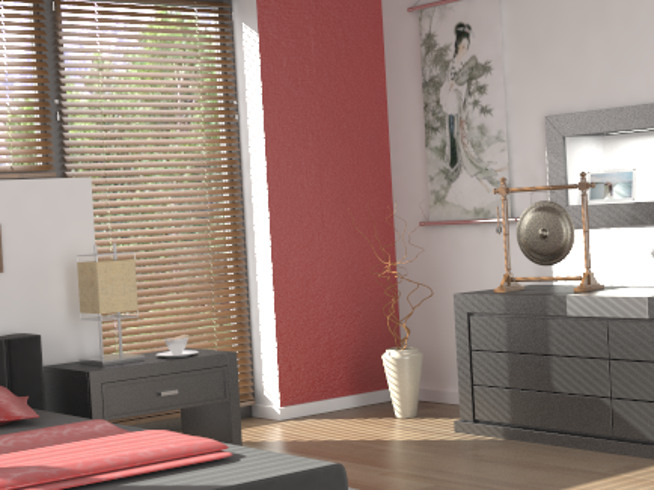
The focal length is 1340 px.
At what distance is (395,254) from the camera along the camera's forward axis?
274 inches

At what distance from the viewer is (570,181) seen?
602cm

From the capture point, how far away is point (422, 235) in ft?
22.3

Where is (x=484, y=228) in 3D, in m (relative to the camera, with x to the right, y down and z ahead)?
(0.76, -0.08, 6.43)

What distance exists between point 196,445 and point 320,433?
2.25m

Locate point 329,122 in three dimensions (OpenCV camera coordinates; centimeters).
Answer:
(1, -61, 670)

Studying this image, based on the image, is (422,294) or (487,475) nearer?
(487,475)

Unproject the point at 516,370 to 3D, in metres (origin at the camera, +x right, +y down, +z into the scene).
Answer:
(0.79, 0.52, 5.56)

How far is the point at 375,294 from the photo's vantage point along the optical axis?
6.87m

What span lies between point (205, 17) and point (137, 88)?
53 cm

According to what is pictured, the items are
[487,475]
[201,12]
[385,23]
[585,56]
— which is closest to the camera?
[487,475]

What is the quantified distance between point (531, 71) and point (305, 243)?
1387 mm

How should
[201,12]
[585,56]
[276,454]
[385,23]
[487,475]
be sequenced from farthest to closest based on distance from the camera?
[385,23]
[201,12]
[585,56]
[487,475]
[276,454]

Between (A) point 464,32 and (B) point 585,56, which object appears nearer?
(B) point 585,56

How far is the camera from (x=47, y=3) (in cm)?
598

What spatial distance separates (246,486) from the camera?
11.3ft

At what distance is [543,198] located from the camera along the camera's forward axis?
6.13 m

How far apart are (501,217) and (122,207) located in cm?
178

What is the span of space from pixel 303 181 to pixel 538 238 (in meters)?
1.39

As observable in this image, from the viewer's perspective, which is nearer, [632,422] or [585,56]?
[632,422]

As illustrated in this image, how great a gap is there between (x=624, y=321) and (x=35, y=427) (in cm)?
222

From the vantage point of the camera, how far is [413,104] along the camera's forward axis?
6.78 meters

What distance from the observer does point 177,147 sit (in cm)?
637
